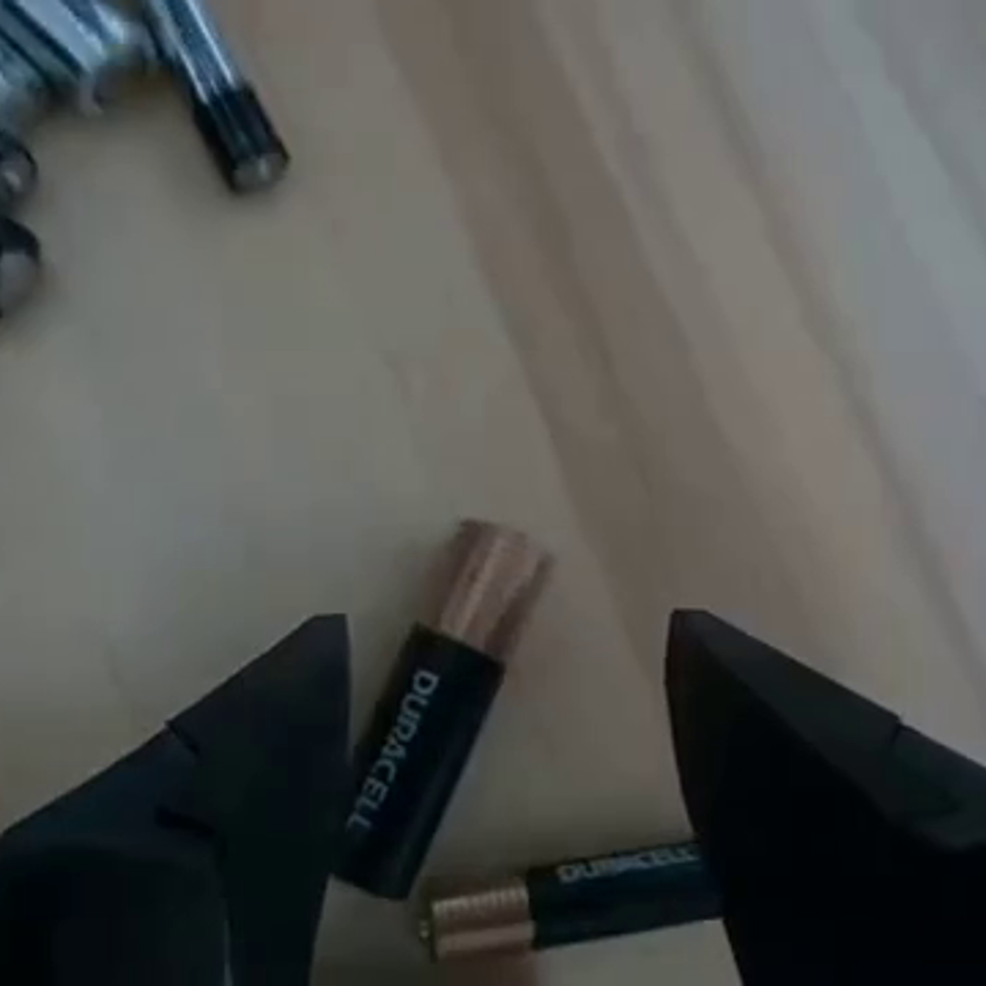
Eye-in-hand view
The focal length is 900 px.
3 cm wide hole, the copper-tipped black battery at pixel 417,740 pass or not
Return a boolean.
true
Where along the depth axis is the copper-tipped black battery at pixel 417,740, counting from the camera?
about 11.4 cm
